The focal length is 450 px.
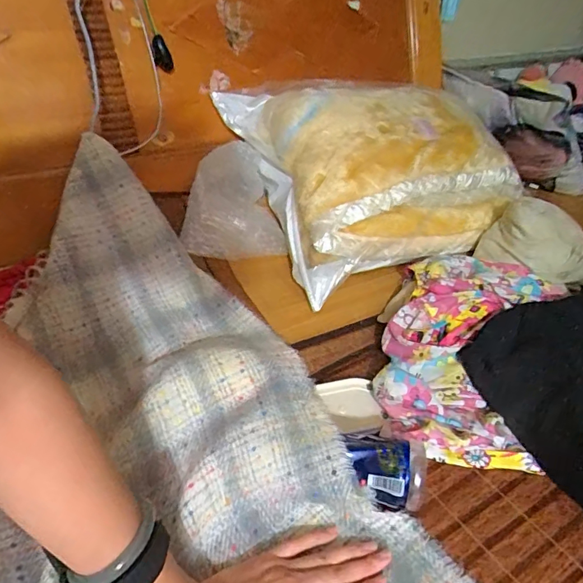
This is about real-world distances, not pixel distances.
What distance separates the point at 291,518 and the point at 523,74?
1.261 metres

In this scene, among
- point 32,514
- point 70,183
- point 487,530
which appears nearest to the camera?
point 32,514

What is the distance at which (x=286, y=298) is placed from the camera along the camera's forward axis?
69.1cm

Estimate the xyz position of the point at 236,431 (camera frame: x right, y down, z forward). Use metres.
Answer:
(-0.057, 0.144, 0.466)

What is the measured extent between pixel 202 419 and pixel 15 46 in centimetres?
60.6

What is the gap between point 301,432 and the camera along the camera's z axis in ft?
1.535

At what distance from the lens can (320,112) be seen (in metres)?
0.723

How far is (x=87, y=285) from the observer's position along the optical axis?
2.014 ft

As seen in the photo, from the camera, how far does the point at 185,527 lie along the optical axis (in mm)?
427

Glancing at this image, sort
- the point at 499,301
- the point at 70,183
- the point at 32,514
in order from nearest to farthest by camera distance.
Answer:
the point at 32,514
the point at 499,301
the point at 70,183

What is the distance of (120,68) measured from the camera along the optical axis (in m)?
0.736

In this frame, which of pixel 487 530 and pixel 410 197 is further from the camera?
pixel 410 197

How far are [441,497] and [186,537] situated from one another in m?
0.264

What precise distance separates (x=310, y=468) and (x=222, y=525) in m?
0.106

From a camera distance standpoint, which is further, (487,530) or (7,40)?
(7,40)

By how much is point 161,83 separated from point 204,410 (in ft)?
1.866

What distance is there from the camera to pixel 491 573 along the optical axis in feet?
1.369

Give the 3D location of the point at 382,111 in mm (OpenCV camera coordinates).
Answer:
(147, -292, 731)

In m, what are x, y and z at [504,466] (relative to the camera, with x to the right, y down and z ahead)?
(0.237, 0.194, 0.501)

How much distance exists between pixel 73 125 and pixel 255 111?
0.298m

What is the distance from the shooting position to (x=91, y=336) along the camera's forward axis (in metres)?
0.598

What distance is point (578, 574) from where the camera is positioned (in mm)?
414
